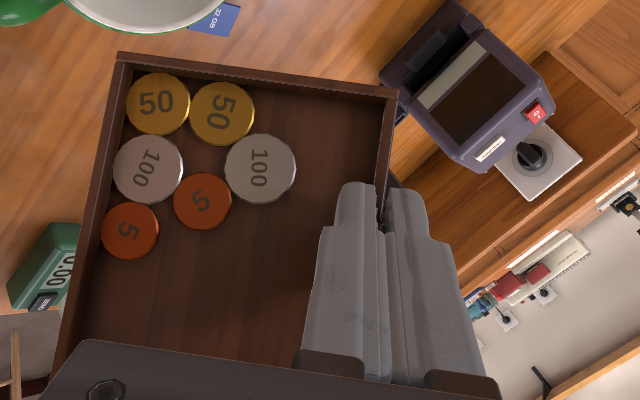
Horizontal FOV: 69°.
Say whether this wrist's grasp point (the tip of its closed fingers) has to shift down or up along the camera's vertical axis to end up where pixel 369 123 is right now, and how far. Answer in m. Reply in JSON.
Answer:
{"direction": "up", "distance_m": 0.035}

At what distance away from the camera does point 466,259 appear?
2.190 feet

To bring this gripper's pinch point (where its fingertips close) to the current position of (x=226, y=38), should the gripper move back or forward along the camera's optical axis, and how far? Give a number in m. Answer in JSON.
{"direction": "forward", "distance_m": 0.185}

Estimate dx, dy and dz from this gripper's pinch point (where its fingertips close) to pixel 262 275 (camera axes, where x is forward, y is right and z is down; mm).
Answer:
(9, -38, 19)

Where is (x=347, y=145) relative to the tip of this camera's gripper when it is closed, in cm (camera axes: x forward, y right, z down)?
(1.3, -0.8, -2.7)

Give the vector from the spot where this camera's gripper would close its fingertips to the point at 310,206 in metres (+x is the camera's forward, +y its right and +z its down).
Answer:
(0.011, -0.021, -0.005)

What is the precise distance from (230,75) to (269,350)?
9.5cm

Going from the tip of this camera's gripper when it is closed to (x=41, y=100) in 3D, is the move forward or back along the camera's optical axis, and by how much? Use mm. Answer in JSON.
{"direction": "forward", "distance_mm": 145}

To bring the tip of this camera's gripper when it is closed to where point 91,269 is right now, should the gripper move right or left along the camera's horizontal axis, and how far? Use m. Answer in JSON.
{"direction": "left", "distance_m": 0.097}

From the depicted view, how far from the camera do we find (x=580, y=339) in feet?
6.893

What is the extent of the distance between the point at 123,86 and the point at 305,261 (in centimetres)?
8.9

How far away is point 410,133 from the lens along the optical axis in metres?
0.617

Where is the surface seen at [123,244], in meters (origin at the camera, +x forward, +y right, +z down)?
(0.162, -0.068, 0.015)

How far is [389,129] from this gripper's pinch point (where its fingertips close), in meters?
0.032

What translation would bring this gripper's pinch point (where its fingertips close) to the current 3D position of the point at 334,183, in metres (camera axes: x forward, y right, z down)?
(0.012, -0.013, -0.013)

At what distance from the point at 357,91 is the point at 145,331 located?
0.110 m

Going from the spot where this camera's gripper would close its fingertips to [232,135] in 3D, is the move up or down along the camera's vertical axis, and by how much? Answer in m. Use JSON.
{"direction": "up", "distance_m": 0.030}

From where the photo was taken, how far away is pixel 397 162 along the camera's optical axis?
2.188 ft

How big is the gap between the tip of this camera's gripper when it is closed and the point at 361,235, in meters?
0.037

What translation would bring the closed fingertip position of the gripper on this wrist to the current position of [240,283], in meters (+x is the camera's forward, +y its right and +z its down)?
(0.009, -0.046, 0.021)
